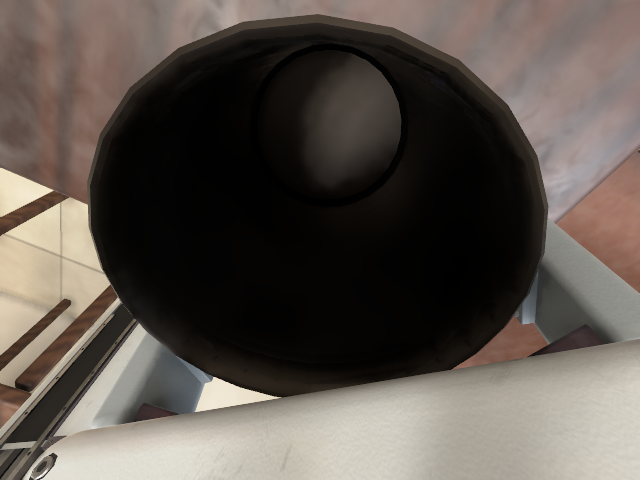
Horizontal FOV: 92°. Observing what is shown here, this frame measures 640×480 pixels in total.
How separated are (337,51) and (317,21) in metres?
0.137

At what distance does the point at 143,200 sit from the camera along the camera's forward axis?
0.080 metres

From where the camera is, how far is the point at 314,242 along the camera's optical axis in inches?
6.58

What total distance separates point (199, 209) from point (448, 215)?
0.297 feet

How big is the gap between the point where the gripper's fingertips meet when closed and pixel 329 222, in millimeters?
41

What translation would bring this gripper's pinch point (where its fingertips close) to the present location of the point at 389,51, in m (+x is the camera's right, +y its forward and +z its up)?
(0.004, -0.095, 0.018)

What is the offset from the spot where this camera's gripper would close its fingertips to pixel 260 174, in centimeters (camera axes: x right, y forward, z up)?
(-4.4, 4.1, 2.6)

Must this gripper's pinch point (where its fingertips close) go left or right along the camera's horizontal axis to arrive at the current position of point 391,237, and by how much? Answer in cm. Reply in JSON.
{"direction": "right", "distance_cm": 2.7}

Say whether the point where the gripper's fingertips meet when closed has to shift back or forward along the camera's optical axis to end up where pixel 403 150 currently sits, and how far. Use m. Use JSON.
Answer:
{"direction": "forward", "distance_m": 0.037}

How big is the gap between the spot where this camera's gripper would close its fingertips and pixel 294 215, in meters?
0.046

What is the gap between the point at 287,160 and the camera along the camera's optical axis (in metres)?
0.195

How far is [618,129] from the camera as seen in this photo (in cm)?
26.6

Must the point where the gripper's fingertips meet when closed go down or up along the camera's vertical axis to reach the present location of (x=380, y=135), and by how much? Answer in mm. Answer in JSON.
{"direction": "up", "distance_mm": 49}

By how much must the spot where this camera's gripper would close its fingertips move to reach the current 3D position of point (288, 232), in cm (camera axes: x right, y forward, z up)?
(-2.5, 2.3, -0.9)

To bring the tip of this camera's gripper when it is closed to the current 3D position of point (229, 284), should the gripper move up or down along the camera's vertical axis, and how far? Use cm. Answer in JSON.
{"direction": "down", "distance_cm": 3.0}

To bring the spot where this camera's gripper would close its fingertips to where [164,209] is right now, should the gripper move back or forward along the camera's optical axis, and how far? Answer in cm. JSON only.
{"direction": "back", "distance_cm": 5.4}

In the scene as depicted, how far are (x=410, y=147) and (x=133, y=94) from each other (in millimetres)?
146

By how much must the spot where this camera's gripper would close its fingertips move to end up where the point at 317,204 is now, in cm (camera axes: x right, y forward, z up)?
(-0.9, 6.0, 1.0)

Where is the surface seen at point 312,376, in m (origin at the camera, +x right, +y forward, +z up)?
(-0.002, 0.101, -0.045)

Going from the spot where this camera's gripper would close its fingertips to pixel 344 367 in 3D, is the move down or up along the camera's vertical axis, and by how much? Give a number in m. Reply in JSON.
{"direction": "down", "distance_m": 0.055}
